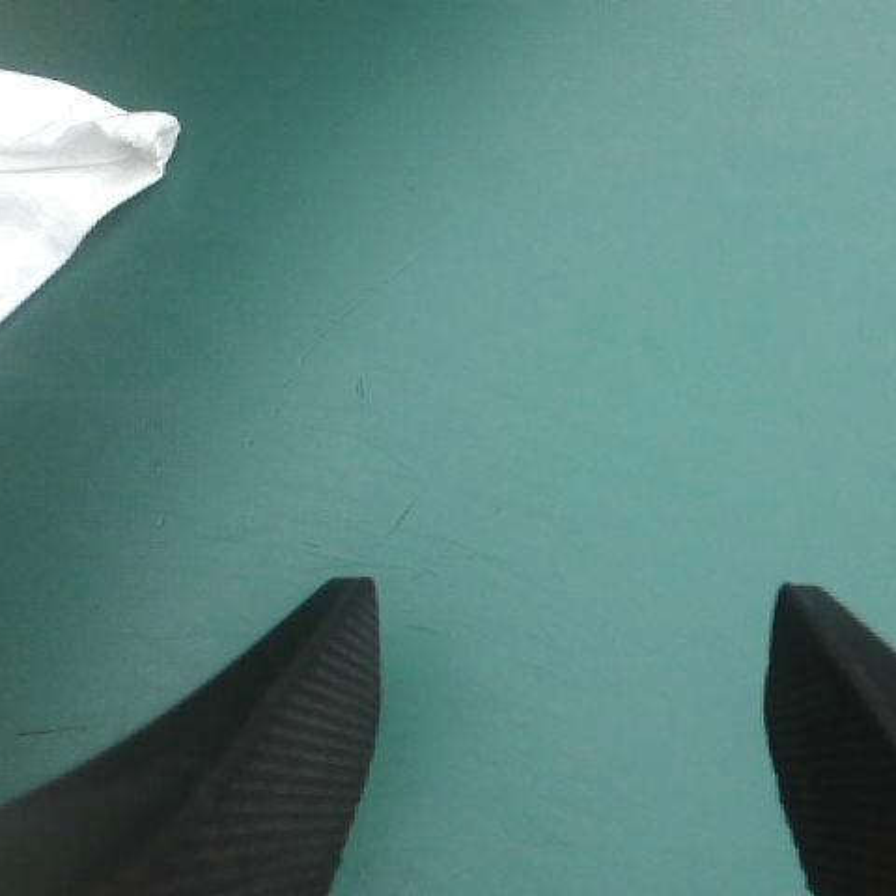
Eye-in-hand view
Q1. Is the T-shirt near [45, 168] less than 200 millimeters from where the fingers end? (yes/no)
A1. No

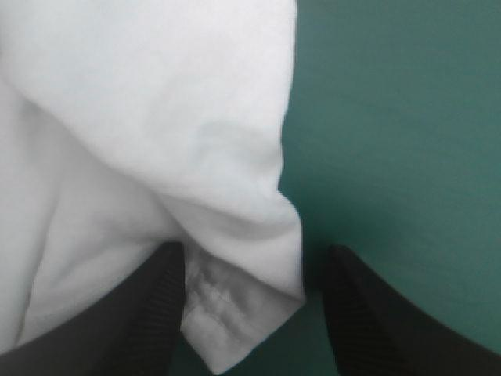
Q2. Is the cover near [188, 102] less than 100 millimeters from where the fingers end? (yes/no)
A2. Yes

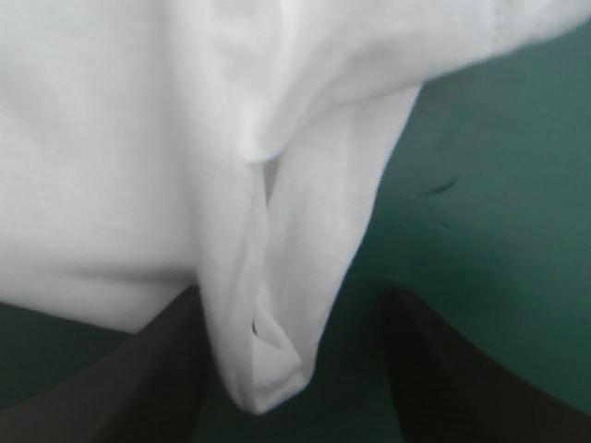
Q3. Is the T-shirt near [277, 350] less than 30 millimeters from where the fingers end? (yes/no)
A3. Yes

